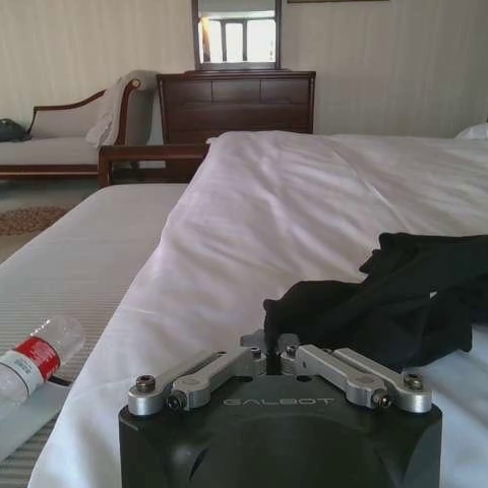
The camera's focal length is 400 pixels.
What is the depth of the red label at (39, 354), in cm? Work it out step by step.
Actual size ~ 5.7 cm
Opposite edges: (25, 340), (55, 370)
Size in pixels = sqrt((55 - 25)**2 + (370 - 340)**2) = 42 px
Depth = focal length * actual size / size in pixels = 400 * 5.7 / 42 = 54.3 cm
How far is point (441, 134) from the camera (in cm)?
346.2
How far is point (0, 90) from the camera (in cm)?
338.7
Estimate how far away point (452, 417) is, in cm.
27.9
